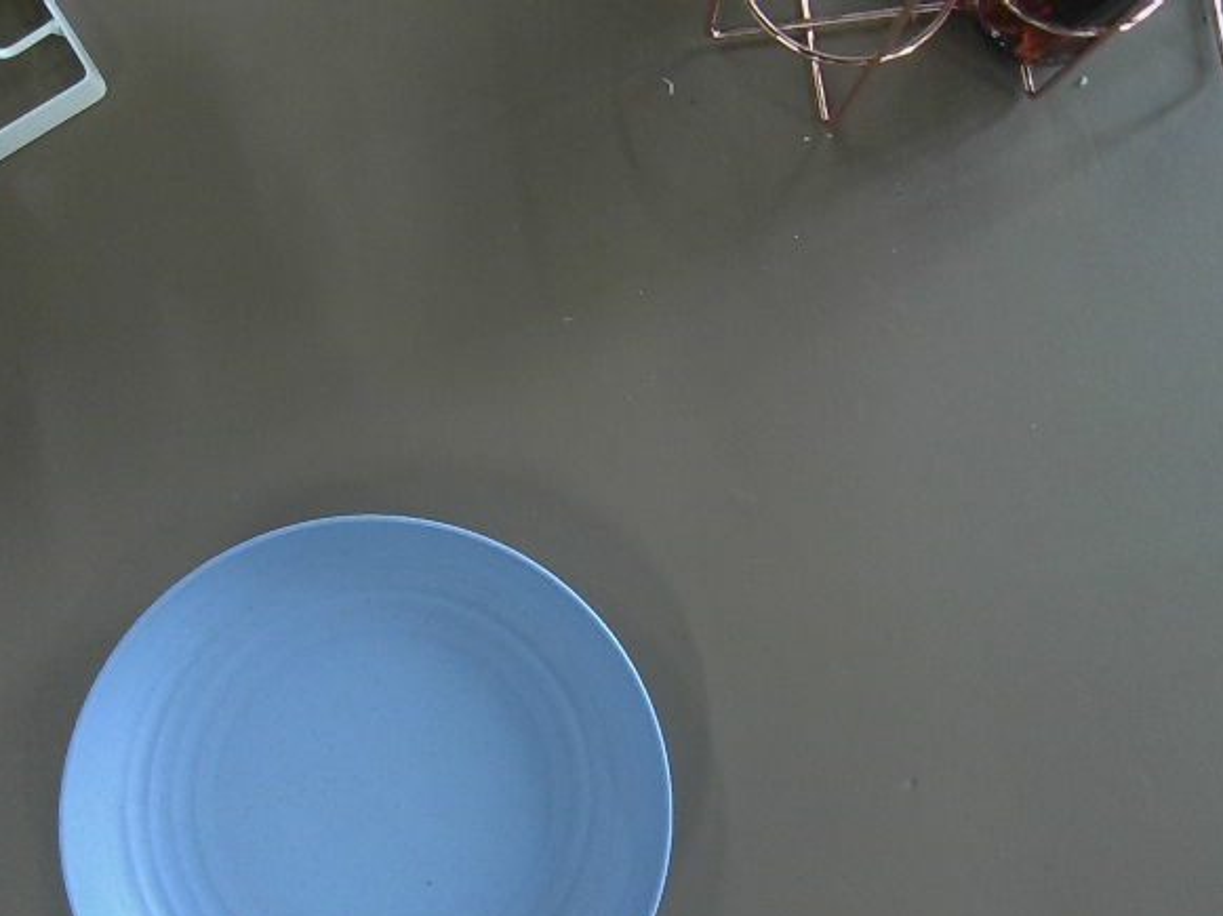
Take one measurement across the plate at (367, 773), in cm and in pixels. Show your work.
True span ≈ 22.2 cm
Edges: (66, 763), (666, 763)
Span in pixels = 666 − 66 = 600 px
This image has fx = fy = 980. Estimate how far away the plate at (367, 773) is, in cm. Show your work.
Distance from the camera = focal length × true span / span in pixels = 980 × 22.2 / 600 = 36.3 cm
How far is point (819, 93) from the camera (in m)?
0.404
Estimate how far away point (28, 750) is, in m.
0.385
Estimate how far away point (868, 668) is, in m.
0.402
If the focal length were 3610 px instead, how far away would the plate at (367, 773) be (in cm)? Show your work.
Distance from the camera = focal length × true span / span in pixels = 3610 × 22.2 / 600 = 133.6 cm
